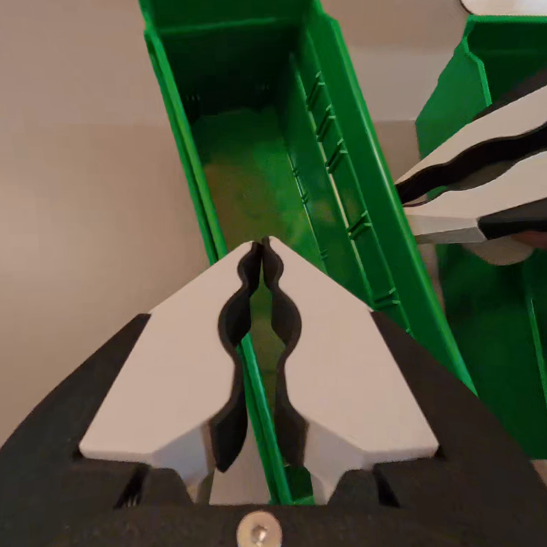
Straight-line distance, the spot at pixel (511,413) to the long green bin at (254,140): 26.5 centimeters.
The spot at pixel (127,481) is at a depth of 5.9 centimeters.
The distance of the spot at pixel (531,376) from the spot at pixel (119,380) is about 23.3 centimeters.
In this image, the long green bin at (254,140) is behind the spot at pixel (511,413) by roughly 7.1 centimeters.
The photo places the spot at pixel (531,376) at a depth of 22.0 centimeters.
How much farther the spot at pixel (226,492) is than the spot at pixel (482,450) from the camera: 21.0 centimeters.
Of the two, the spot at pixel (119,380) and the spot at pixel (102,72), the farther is the spot at pixel (102,72).
